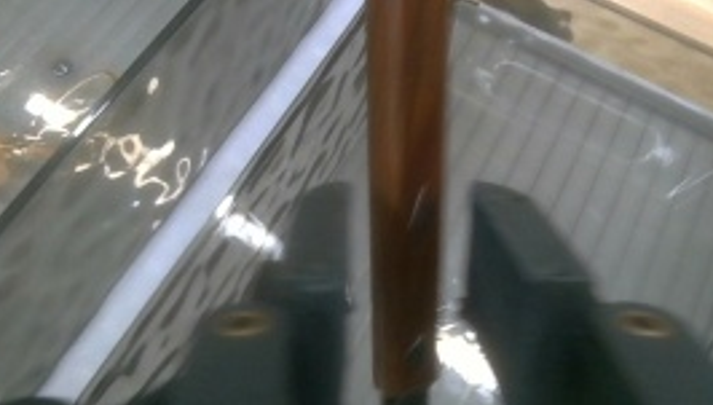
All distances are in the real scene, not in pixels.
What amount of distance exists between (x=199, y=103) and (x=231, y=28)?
27 mm

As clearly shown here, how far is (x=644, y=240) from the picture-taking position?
0.223 meters

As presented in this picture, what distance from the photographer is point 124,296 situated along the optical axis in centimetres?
20.6

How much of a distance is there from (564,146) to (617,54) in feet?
0.154

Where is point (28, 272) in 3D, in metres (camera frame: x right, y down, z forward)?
(-0.087, 0.018, 0.154)

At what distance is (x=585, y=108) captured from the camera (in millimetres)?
243

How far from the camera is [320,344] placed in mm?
77

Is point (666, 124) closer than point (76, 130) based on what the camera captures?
No

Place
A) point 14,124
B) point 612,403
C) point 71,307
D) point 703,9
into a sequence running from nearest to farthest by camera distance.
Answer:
point 612,403 < point 71,307 < point 703,9 < point 14,124

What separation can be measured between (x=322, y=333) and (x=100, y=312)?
153mm

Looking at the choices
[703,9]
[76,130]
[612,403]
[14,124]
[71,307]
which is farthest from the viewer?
[14,124]

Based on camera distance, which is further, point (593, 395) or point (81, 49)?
point (81, 49)

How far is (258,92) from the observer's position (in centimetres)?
23.3

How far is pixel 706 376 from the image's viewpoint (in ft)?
0.203

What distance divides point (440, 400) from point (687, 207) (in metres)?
0.125

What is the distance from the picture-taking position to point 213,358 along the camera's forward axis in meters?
0.065

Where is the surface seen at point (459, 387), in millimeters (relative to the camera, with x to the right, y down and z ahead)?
(35, 63, 200)

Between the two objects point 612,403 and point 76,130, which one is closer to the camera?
point 612,403

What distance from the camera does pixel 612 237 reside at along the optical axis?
223 mm

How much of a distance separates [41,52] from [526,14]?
20.6cm

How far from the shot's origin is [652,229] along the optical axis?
0.225m

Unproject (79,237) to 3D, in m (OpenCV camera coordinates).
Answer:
(-0.080, 0.010, 0.168)

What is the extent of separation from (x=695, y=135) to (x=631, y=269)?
0.069m
